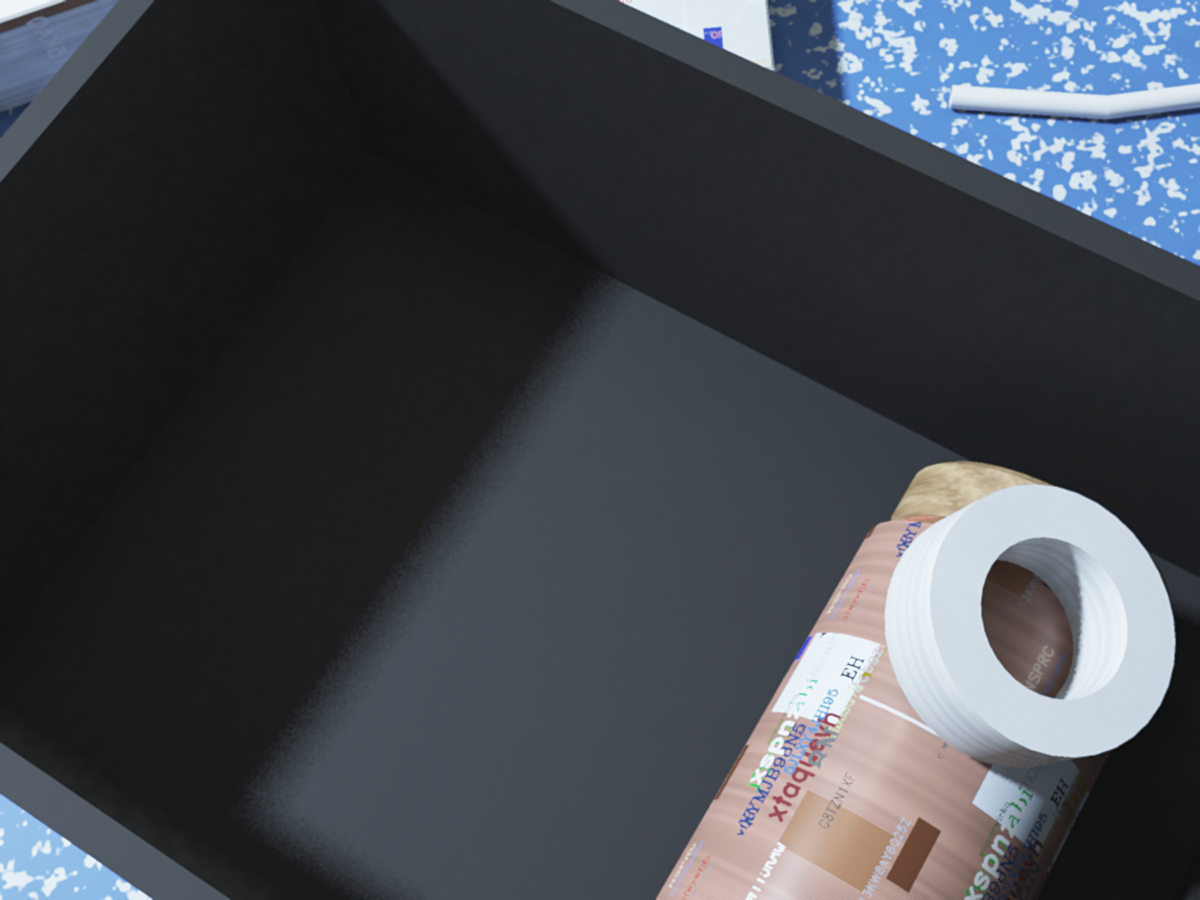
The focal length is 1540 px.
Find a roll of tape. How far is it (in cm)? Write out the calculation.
Pixel: (1093, 602)
Endpoints: (905, 694), (1156, 569)
Size in pixels = √((1156 - 905)² + (694 - 569)²) = 280 px
Actual size ≈ 5.7 cm
Distance from the camera = focal length · actual size / size in pixels = 1540 · 5.7 / 280 = 31.4 cm
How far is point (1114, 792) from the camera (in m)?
0.374
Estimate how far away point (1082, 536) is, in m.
0.306
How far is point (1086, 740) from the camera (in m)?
0.293
